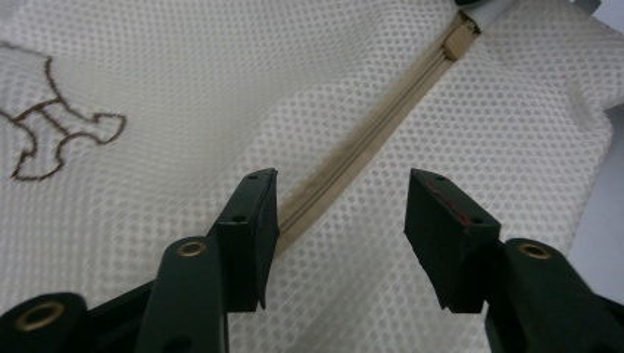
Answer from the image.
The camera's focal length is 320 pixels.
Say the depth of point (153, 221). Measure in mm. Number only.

118

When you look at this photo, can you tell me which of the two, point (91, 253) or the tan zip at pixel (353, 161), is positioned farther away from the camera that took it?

tan zip at pixel (353, 161)

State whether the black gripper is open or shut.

Open

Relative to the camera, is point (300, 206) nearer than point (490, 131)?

Yes.

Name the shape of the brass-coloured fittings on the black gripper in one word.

Round

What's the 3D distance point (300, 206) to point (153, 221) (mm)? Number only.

55

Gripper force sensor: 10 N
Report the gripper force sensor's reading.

10 N

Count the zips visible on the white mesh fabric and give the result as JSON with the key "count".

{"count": 1}

